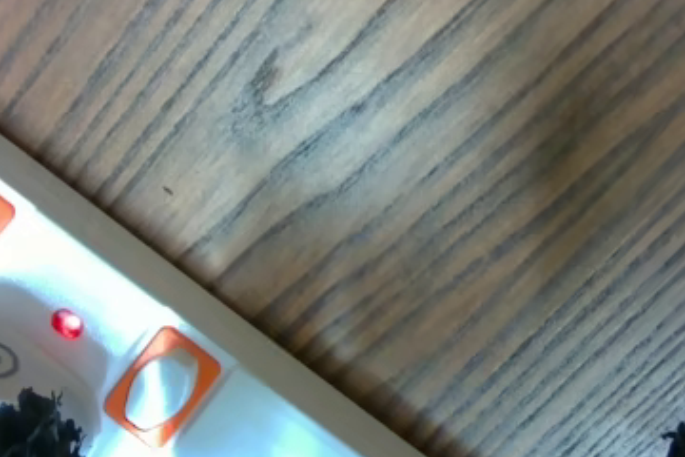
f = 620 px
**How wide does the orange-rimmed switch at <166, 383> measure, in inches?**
0.8 in.

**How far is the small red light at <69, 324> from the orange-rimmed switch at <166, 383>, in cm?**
2.3 cm.

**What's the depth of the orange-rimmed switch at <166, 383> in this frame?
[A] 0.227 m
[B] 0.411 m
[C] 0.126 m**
[C]

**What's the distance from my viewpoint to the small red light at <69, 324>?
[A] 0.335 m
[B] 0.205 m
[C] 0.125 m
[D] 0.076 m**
[C]

